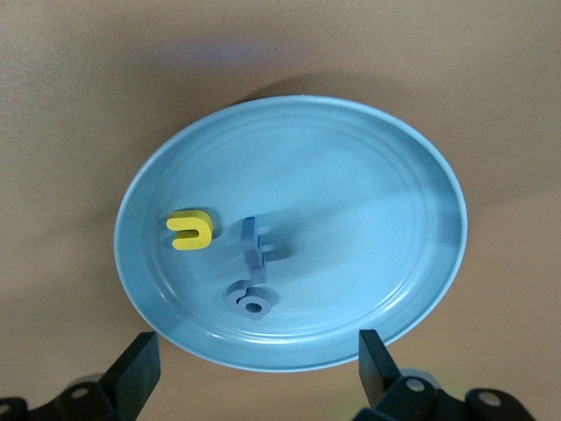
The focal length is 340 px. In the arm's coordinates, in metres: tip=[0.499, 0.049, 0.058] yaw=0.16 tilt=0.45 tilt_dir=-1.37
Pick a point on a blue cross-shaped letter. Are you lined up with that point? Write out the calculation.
Blue cross-shaped letter: pixel (255, 249)
Spot straight below the gripper: (261, 266)
Offset right in the image ≈ -0.003 m
Offset up in the image ≈ 0.014 m
Image right, in the arm's axes = (cos(yaw), sin(yaw)) = (cos(0.16), sin(0.16)) = (0.987, 0.159)
Image up, in the arm's axes = (-sin(yaw), cos(yaw)) = (-0.159, 0.987)
Move = offset right * image right + offset up * image up = -0.003 * (0.987, 0.159) + 0.014 * (-0.159, 0.987) = (-0.005, 0.013) m
Target = tip + move = (0.499, 0.049) + (-0.005, 0.013) = (0.494, 0.062) m
Length of the move = sqrt((-0.005)^2 + 0.013^2) = 0.014 m
Lined up (within 0.02 m)? 0.014 < 0.02, so yes
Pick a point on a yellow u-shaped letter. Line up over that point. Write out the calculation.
Yellow u-shaped letter: pixel (190, 231)
Spot straight below the gripper: (261, 266)
Offset right in the image ≈ -0.041 m
Offset up in the image ≈ 0.023 m
Image right, in the arm's axes = (cos(yaw), sin(yaw)) = (cos(0.16), sin(0.16)) = (0.987, 0.159)
Image up, in the arm's axes = (-sin(yaw), cos(yaw)) = (-0.159, 0.987)
Move = offset right * image right + offset up * image up = -0.041 * (0.987, 0.159) + 0.023 * (-0.159, 0.987) = (-0.044, 0.016) m
Target = tip + move = (0.499, 0.049) + (-0.044, 0.016) = (0.455, 0.065) m
Length of the move = sqrt((-0.044)^2 + 0.016^2) = 0.047 m
Lined up before the move (within 0.02 m)? 0.047 >= 0.02, so no
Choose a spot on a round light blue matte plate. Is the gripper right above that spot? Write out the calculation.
Round light blue matte plate: pixel (420, 174)
Spot straight below the gripper: (261, 266)
Offset right in the image ≈ 0.087 m
Offset up in the image ≈ 0.057 m
Image right, in the arm's axes = (cos(yaw), sin(yaw)) = (cos(0.16), sin(0.16)) = (0.987, 0.159)
Image up, in the arm's axes = (-sin(yaw), cos(yaw)) = (-0.159, 0.987)
Move = offset right * image right + offset up * image up = 0.087 * (0.987, 0.159) + 0.057 * (-0.159, 0.987) = (0.077, 0.070) m
Target = tip + move = (0.499, 0.049) + (0.077, 0.070) = (0.576, 0.119) m
Length of the move = sqrt(0.077^2 + 0.070^2) = 0.104 m
Lined up (within 0.02 m)? 0.104 >= 0.02, so no
